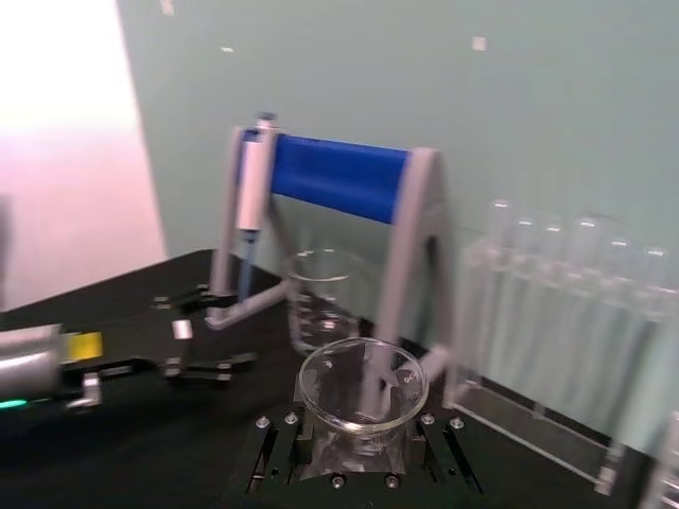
The camera is separated from the stand located at (340,178) by 43.1 centimeters.
The depth of the pipette located at (251,207) is 49.3 centimeters.
Relative to pixel (29,356), the black counter located at (139,446) is further back by 9.7 centimeters.
From the lens, pixel (45,158) is about 86.4 centimeters away.
Compared with pixel (597,105), pixel (168,237) is farther from the lens by 73.8 centimeters.
A straight line from pixel (669,327) to the pipette located at (251,207) would be 42.4 centimeters long.
In terms of distance to the camera, between pixel (669,327) and pixel (125,222) the larger belongs to pixel (125,222).
